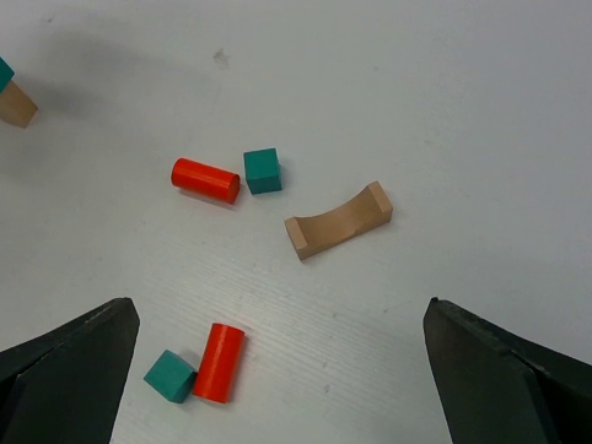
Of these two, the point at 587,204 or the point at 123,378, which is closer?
the point at 123,378

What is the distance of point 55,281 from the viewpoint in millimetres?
370

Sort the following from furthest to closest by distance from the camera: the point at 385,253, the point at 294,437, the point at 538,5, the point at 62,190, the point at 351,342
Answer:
the point at 538,5 → the point at 62,190 → the point at 385,253 → the point at 351,342 → the point at 294,437

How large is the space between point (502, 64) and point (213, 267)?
0.957ft

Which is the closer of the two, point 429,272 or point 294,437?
point 294,437

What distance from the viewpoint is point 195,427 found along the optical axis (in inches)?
12.54

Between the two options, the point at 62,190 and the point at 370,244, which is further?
the point at 62,190

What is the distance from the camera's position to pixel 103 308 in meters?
0.129

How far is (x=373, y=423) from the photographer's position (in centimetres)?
31.0

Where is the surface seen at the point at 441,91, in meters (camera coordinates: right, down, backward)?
(0.120, -0.107, -0.407)

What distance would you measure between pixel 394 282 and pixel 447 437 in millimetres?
106

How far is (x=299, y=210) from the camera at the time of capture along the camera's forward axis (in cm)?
37.6

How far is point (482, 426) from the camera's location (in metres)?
0.105

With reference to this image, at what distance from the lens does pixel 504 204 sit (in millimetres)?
363

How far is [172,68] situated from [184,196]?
0.443 ft

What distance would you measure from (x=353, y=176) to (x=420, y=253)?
8.0 centimetres

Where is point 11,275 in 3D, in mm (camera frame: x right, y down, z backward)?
(-228, 43, -376)

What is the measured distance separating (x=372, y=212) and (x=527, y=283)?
11.7 centimetres

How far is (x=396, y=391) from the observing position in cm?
31.7

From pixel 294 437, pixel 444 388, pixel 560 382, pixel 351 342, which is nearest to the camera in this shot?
pixel 560 382

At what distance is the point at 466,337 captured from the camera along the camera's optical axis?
114mm

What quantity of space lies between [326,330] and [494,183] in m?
0.169

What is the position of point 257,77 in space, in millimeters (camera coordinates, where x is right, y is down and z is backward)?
(-34, -127, -430)
